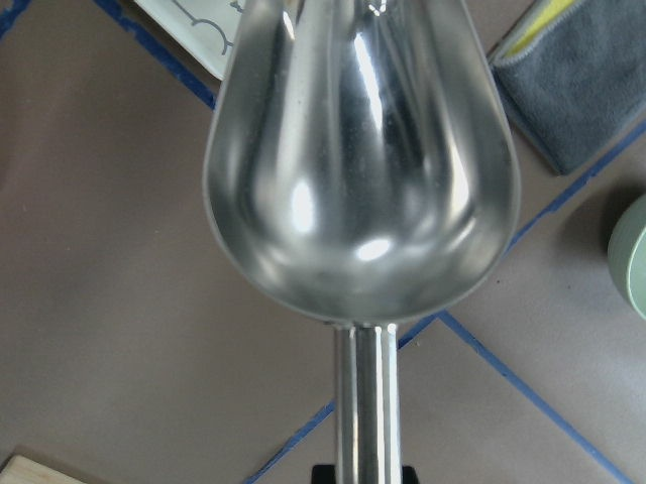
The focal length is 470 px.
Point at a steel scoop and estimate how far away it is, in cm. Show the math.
Location: (361, 191)
Opposite edges: (220, 242), (507, 242)
Span in the image = 507 − 220 = 287 px
True span ≈ 9.9 cm
Distance = focal length × true span ÷ span in the image = 470 × 9.9 ÷ 287 = 16.2 cm
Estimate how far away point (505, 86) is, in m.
0.354
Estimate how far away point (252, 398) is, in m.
0.438
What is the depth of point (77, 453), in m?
0.431
